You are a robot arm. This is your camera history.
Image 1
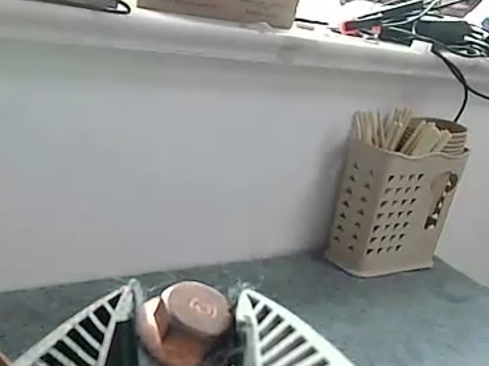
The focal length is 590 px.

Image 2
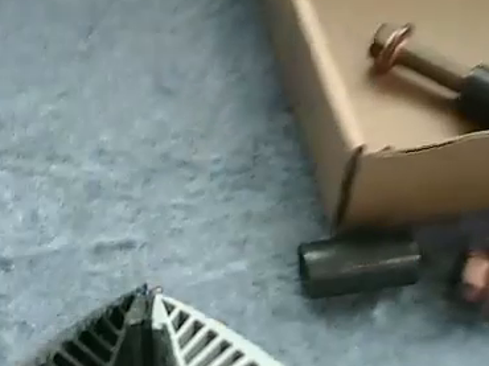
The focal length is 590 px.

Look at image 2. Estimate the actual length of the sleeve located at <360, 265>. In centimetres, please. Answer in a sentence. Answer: The actual length of the sleeve located at <360, 265> is close to 3.7 centimeters.
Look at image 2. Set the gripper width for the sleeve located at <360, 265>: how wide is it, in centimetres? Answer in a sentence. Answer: Measured across, the sleeve located at <360, 265> comes to 1.7 centimeters.
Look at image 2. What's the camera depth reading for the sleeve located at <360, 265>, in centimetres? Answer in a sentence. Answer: From where the picture was taken, the sleeve located at <360, 265> is about 18.4 centimeters away.
